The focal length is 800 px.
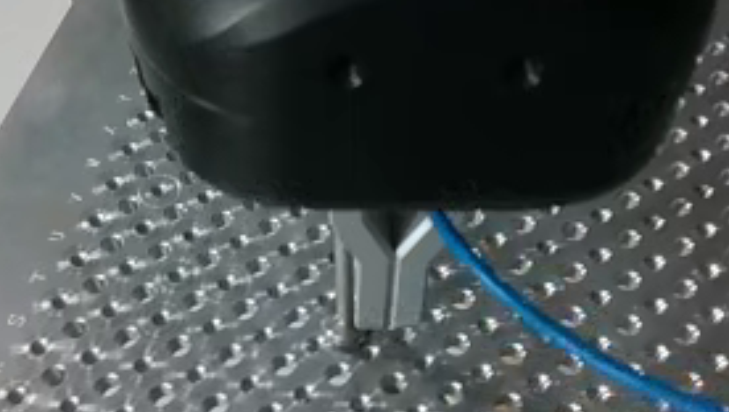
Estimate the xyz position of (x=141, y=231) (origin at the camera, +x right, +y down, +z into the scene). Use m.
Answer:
(-0.091, 0.010, 0.324)

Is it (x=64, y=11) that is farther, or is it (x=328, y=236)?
(x=64, y=11)

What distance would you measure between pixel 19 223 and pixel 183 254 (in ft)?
0.232

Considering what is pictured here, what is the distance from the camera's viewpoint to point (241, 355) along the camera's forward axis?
289 millimetres

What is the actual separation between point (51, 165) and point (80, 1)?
0.353 ft

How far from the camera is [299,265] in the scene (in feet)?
1.021

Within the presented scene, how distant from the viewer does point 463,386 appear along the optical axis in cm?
28.0

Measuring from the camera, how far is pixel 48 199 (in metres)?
0.331

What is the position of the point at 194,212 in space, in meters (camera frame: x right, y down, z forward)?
(-0.070, 0.003, 0.327)

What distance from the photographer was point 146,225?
32.4 cm

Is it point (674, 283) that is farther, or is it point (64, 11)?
point (64, 11)

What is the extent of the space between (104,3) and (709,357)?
320 millimetres

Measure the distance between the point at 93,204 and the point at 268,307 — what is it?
0.090 meters

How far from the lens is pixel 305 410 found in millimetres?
273

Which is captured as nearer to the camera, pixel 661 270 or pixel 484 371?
pixel 484 371

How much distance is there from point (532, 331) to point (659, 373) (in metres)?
0.045

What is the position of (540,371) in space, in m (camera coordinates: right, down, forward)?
(0.062, 0.059, 0.284)

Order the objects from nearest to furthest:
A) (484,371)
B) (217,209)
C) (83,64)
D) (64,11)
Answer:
(484,371)
(217,209)
(83,64)
(64,11)

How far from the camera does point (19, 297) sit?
0.987 ft

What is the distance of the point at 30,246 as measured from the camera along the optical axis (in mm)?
316

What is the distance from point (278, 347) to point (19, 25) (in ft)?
0.847

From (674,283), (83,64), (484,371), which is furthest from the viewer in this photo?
(83,64)

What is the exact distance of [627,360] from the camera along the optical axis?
0.288 meters
